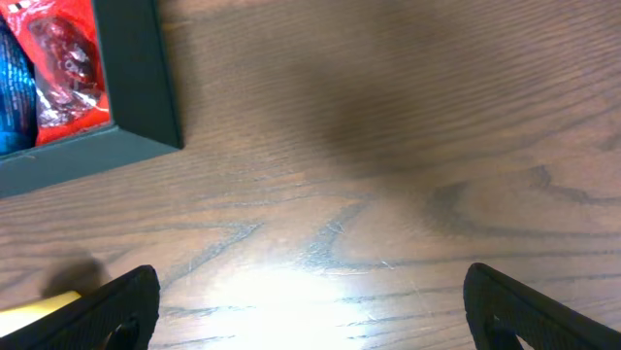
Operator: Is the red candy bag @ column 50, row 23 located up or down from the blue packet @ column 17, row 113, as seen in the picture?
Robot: up
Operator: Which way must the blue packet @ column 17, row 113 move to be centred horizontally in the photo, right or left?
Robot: right
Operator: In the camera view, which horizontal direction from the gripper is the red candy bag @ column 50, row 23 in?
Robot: left
